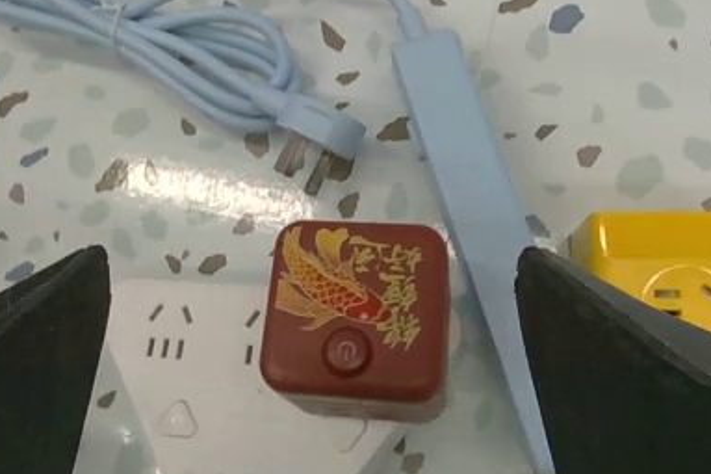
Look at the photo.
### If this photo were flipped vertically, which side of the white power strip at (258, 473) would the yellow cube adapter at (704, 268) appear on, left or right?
Right.

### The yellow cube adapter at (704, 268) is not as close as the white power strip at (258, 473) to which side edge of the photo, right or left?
Left.

